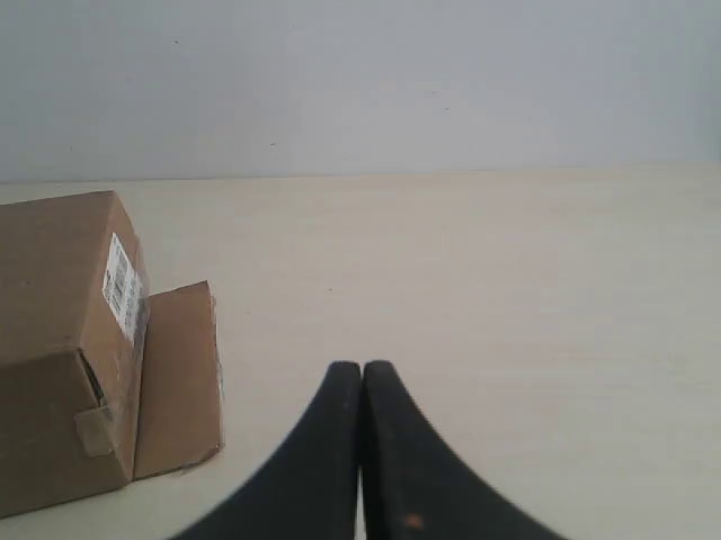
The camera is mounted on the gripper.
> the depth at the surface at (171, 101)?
65 centimeters
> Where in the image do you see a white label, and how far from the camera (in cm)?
(122, 287), 36 centimeters
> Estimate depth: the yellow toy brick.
I don't see a yellow toy brick.
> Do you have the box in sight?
yes
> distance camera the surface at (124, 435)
31 centimeters
